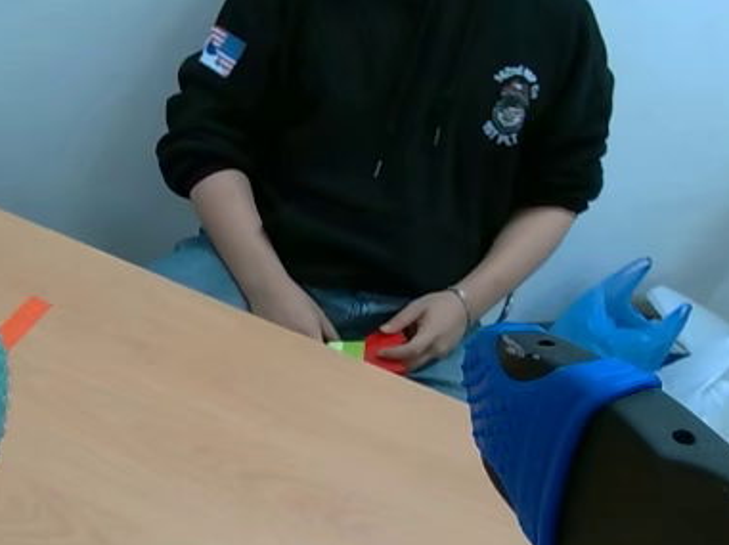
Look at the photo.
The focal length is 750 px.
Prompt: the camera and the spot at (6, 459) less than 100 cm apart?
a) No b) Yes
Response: b) Yes

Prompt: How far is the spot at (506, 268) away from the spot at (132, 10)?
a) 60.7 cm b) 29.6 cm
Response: a) 60.7 cm

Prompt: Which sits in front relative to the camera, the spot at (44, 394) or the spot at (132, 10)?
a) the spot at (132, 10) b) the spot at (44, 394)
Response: b) the spot at (44, 394)

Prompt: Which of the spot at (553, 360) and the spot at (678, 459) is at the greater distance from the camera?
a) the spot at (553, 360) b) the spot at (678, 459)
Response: a) the spot at (553, 360)

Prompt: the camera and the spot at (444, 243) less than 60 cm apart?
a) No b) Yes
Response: a) No

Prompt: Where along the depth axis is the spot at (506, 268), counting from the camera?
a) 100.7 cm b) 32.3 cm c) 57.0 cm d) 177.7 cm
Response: a) 100.7 cm

